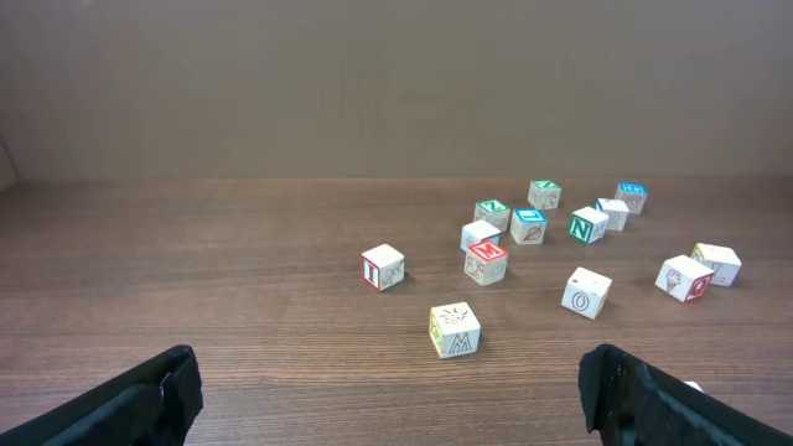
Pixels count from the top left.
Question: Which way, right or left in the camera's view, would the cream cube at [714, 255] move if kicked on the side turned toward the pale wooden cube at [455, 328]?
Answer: Right.

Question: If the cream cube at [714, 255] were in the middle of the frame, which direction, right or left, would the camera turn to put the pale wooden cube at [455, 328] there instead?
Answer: Left.

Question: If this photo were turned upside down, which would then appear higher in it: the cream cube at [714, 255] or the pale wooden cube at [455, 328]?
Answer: The pale wooden cube.

